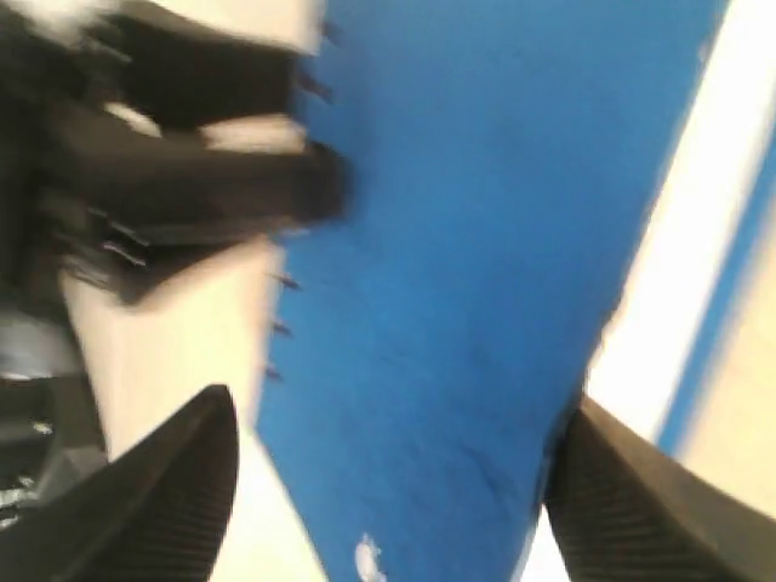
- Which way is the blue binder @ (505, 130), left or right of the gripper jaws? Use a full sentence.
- The blue binder @ (505, 130) lies to the gripper's right.
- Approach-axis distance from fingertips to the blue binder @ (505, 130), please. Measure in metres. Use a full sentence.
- Looking down the gripper's axis, the fingertips are behind the blue binder @ (505, 130) by 0.006 metres.
